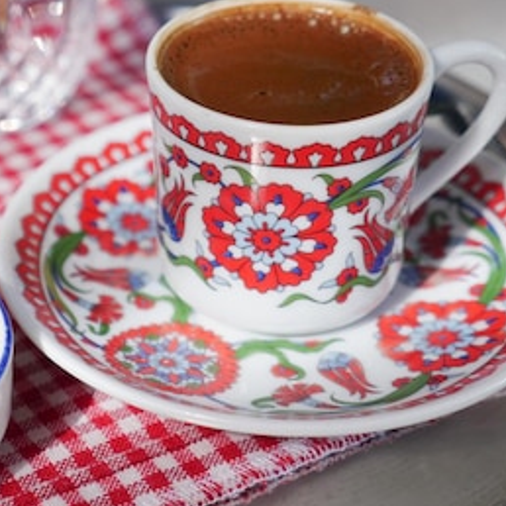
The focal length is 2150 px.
camera range to the floral patterned saucer at <279, 379> (m) ... 0.429
the dark coffee in cup at <291, 63> actual length (m) ... 0.055
the coffee cup handle at <481, 120> span (m) ... 0.038
the coffee cup handle at <481, 120> physical width (m) ... 0.017
